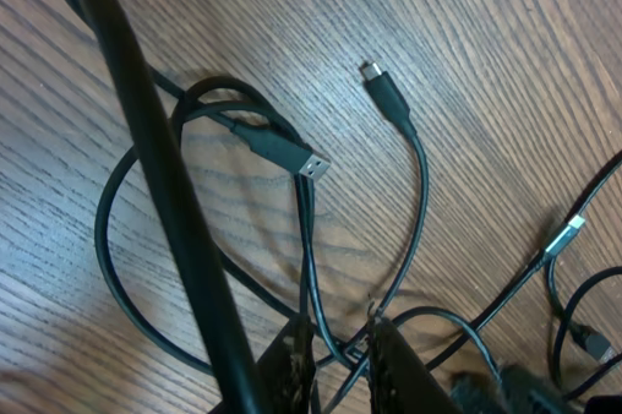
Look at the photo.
Where does the small plug at 375,74 sit laterally compared with the fingertips (centimetres)? Tell me briefly. 1.4 centimeters right, approximately.
How far forward, along the gripper's axis, is the USB plug at 309,167 from the tips of the jaws (centimetres)? Tell me briefly. 11.0 centimeters forward.
Must the end effector translate rightward to align with the silvery plug at 566,233? Yes.
Does the USB plug at 309,167 appear on the left or right relative to the tool tip? Tell me briefly. Left for the USB plug at 309,167.
State the up/down offset of the small plug at 375,74 from the gripper's pointing line in the gripper's own frame. I need it in centimetres. Tell me briefly. 4.0 centimeters up.
